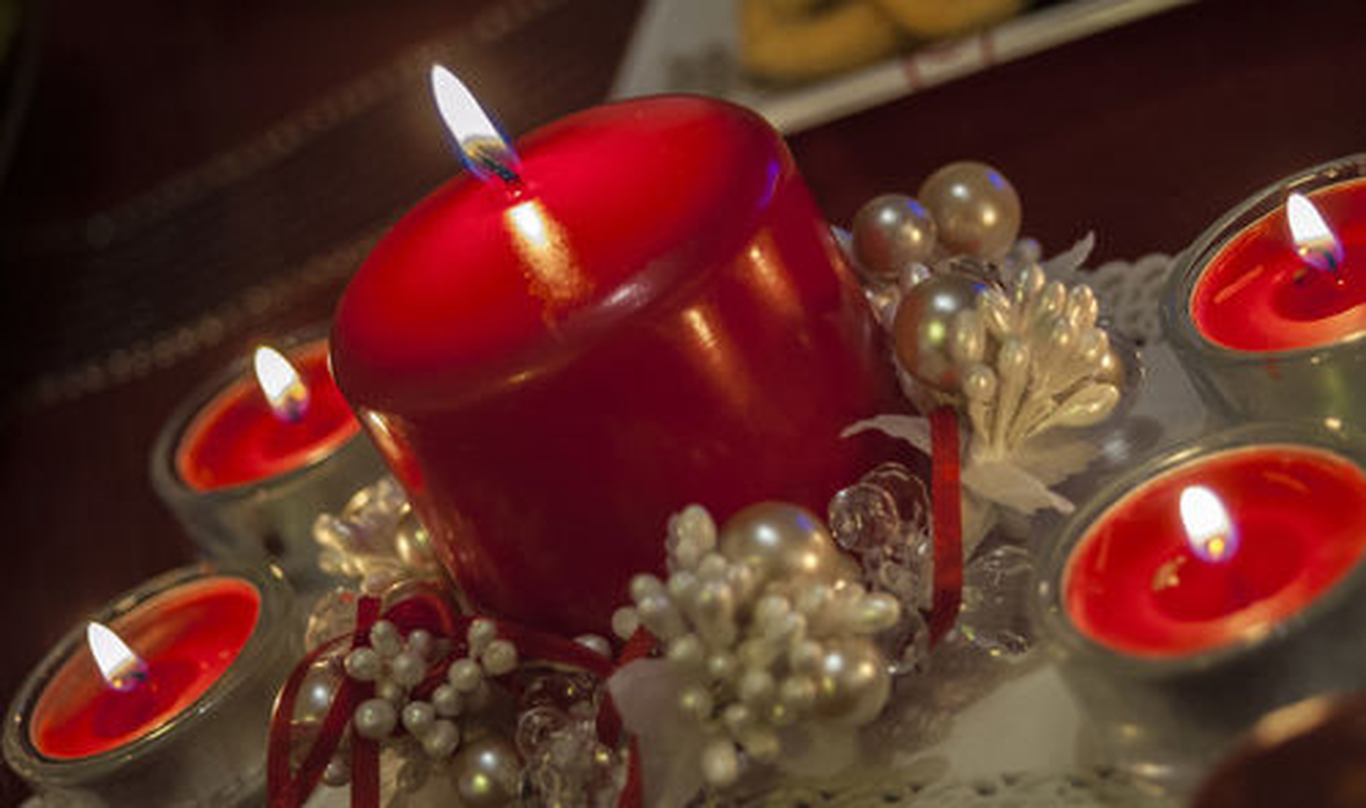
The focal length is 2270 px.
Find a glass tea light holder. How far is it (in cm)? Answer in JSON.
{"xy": [266, 459], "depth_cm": 40.0}
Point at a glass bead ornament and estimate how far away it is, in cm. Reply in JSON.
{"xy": [891, 552], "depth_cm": 30.4}
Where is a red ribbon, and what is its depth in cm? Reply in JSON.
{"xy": [946, 520], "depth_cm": 30.3}
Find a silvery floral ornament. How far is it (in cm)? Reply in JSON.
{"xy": [1006, 378], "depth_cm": 30.6}
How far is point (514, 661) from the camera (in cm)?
31.2
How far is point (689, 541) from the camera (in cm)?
28.5
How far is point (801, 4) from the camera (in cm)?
51.2
